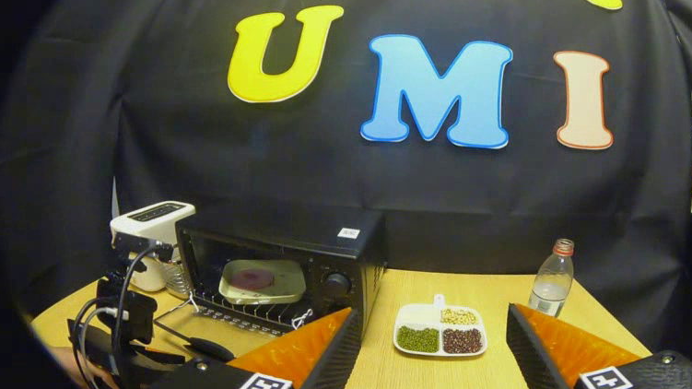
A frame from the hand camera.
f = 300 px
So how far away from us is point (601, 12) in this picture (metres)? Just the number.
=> 0.424
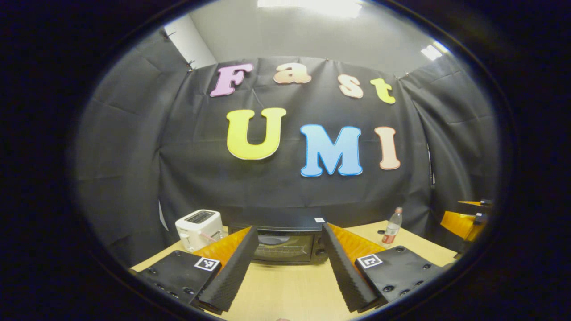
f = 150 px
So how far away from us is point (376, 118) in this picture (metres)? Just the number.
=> 0.776
